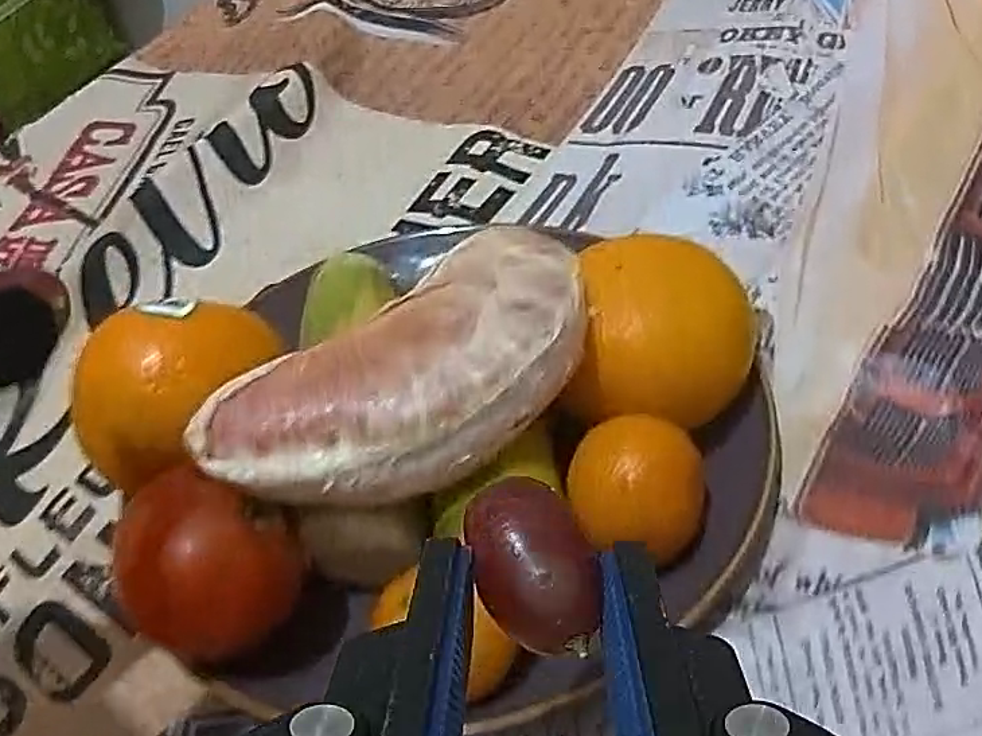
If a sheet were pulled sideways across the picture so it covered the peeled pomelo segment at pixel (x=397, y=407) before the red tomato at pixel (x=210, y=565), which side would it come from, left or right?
Right.
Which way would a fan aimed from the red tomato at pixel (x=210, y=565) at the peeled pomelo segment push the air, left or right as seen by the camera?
Right.
